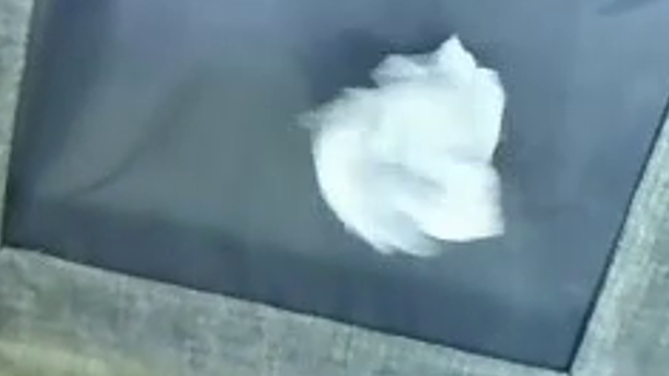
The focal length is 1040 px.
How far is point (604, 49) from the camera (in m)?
0.32
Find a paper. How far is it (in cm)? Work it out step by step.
Pixel: (414, 143)
Endpoints: (388, 59), (442, 248)
Apparent size = √((442 − 388)² + (248 − 59)²) = 197 px
Physical size ≈ 6.1 cm
Depth = focal length × physical size ÷ apparent size = 1040 × 6.1 ÷ 197 = 32.2 cm
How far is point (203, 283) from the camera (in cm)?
34.6
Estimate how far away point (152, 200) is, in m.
0.34
